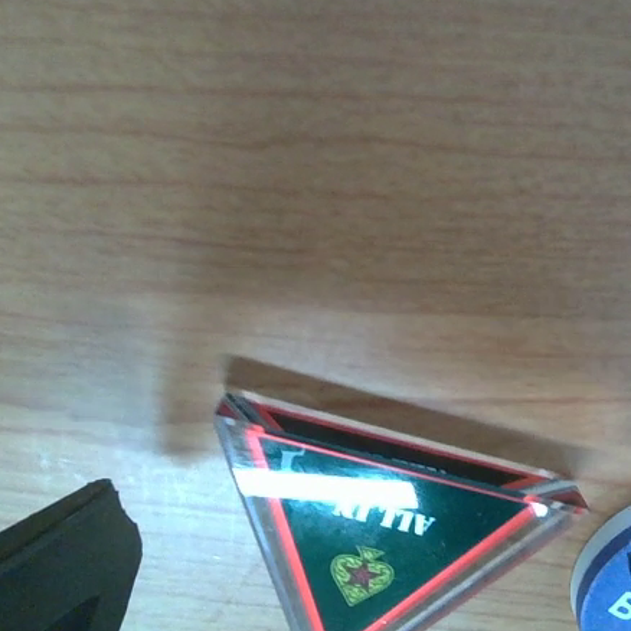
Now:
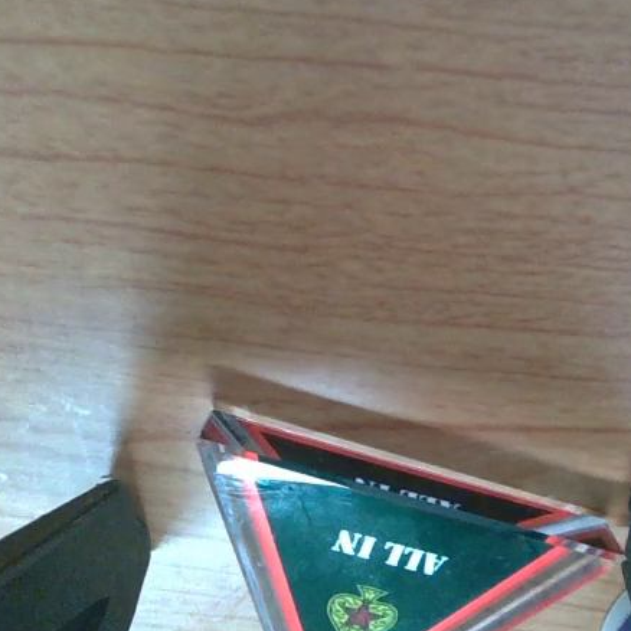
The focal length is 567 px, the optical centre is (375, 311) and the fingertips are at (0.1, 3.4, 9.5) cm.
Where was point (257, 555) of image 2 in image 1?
[267, 520]
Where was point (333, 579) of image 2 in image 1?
[334, 540]
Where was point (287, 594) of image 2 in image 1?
[295, 555]
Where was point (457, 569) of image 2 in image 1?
[444, 529]
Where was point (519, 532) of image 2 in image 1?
[498, 493]
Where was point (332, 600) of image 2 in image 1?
[334, 560]
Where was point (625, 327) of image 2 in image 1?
[579, 308]
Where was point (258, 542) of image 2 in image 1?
[268, 508]
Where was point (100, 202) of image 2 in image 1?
[126, 218]
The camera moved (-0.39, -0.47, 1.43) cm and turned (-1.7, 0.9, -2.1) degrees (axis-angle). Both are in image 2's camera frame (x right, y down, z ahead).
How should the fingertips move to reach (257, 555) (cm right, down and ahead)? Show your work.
Same point in image 1: (267, 520)
Lens distortion: small
Without the rotation = (267, 520) rotated by (1.7, -0.9, 2.1) degrees = (252, 498)
Shift in y = 498 - 555 = -57 px
Pixels from centre = 498 - 311 = 187 px
Depth = (focal length * move down - pixels from centre * move ahead) / shift = (567 * (-0.47) - 187 * 1.43) / (-57) = (-266.49 - 267.41) / (-57) = -533.9 / (-57) = 9.4 cm
Right of the camera = (x - centre x) * depth / focal length = (257 - 375) * 9.4 / 567 = -2.0 cm
Down from the camera = (y - centre y) * depth / focal length = (555 - 311) * 9.4 / 567 = 4.0 cm
Offset = (right, down, depth) - fingertips = (-2.0, 4.0, 9.4) - (0.1, 3.4, 9.5) = (-2.1, 0.6, -0.1) cm
Between the fingers? maybe
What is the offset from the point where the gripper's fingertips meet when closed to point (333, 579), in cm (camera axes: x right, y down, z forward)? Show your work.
Same point in image 1: (334, 540)
Lens distortion: small
Without the rotation = (334, 540) rotated by (1.7, -0.9, 2.1) degrees = (318, 519)
Shift in y = 519 - 579 = -60 px
Pixels from centre = 519 - 311 = 208 px
Depth = (focal length * move down - pixels from centre * move ahead) / shift = (567 * (-0.47) - 208 * 1.43) / (-60) = (-266.49 - 297.44) / (-60) = -563.93 / (-60) = 9.4 cm
Right of the camera = (x - centre x) * depth / focal length = (333 - 375) * 9.4 / 567 = -0.7 cm
Down from the camera = (y - centre y) * depth / focal length = (579 - 311) * 9.4 / 567 = 4.4 cm
Offset = (right, down, depth) - fingertips = (-0.7, 4.4, 9.4) - (0.1, 3.4, 9.5) = (-0.8, 1.0, -0.1) cm
Between the fingers? yes
